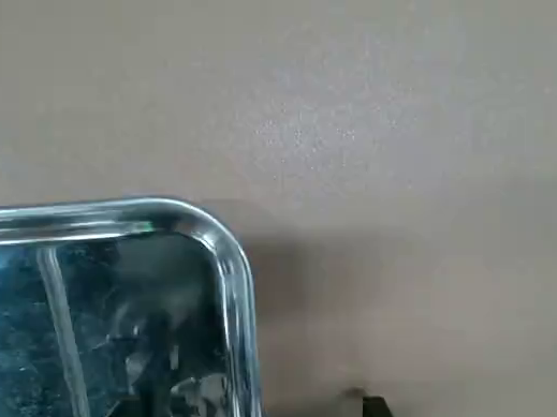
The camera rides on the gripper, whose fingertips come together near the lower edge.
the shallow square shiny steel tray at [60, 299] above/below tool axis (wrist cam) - 44 mm up
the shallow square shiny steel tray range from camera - 132 mm
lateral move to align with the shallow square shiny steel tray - 61 mm to the left
